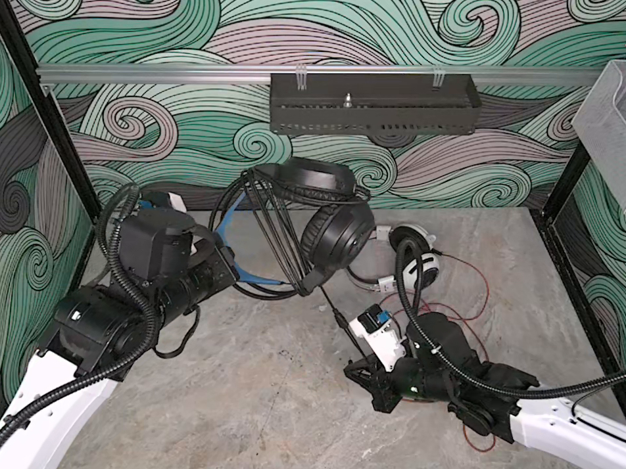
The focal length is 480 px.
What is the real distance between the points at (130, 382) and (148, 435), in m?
0.117
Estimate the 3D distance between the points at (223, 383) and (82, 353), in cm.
55.3
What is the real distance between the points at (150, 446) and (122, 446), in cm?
5.1
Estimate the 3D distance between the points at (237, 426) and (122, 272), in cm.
52.3
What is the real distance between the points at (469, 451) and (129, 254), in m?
0.712
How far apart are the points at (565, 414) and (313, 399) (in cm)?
49.0
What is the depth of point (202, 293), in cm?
56.0
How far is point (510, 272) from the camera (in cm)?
112.8
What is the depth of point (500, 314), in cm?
105.2
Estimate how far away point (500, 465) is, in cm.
84.2
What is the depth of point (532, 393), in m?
0.557
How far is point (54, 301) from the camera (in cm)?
108.7
